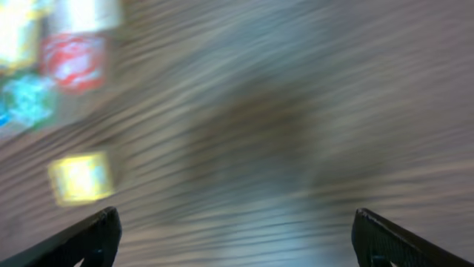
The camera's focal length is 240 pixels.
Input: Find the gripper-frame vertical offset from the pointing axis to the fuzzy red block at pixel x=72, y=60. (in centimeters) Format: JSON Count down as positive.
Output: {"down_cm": -5.2}
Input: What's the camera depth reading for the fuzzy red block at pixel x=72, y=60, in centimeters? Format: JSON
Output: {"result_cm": 13.8}
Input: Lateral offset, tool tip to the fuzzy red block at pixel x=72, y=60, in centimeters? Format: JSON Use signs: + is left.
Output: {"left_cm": 9.4}
